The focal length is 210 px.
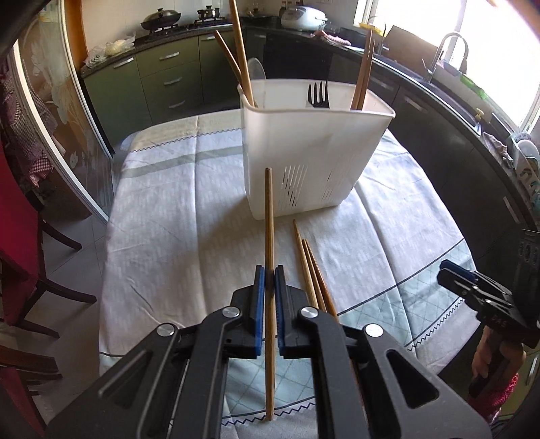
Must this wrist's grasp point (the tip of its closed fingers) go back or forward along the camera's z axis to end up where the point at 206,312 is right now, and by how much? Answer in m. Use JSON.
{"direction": "forward", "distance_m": 0.076}

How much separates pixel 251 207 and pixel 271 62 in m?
1.461

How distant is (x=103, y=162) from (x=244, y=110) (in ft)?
4.803

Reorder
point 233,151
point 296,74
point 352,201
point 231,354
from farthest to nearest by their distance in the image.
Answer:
point 296,74 → point 233,151 → point 352,201 → point 231,354

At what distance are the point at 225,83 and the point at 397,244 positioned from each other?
1.835 metres

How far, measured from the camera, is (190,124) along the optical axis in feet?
1.244

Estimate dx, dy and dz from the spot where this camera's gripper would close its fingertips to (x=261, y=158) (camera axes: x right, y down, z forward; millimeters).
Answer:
(-6, -89, 43)

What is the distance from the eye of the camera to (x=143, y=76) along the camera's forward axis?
1022mm

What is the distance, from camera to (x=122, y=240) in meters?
0.239

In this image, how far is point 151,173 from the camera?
30.5cm

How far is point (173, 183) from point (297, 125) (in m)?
0.225

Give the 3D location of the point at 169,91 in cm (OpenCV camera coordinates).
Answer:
(-77.2, -101.8, 126.5)

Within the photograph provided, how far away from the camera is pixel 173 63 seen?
1082 millimetres

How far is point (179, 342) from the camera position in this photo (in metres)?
0.064

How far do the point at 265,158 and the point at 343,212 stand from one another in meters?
0.163

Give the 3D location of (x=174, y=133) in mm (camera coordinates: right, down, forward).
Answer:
(-189, -178, 363)

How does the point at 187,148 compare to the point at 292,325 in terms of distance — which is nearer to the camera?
the point at 292,325

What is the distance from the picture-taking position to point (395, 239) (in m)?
0.268

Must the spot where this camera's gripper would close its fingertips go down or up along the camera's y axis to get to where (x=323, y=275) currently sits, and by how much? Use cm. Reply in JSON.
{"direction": "down", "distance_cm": 3.0}

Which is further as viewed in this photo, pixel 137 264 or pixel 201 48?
pixel 201 48

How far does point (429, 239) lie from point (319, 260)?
0.706 feet

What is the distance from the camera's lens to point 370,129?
0.165m

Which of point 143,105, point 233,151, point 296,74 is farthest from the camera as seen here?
point 143,105

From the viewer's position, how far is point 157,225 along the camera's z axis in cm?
25.7

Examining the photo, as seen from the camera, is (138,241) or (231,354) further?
(138,241)

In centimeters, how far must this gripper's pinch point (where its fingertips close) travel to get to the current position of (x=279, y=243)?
12.6

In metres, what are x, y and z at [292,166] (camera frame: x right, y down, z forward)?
(0.023, -0.052, 0.192)
